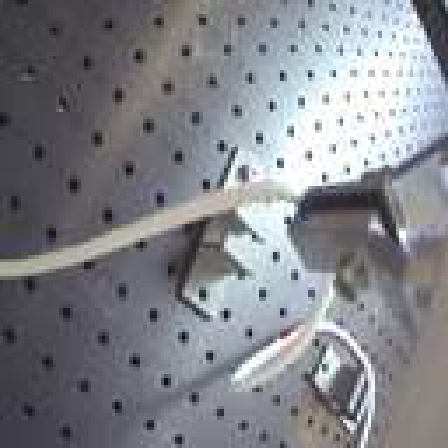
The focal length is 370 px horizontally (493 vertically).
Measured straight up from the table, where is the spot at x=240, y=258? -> 2.8cm
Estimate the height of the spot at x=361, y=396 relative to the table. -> 2.9cm
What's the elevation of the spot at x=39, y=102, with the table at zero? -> 0.0cm
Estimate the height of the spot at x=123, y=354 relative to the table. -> 0.0cm
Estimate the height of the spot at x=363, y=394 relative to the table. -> 2.9cm
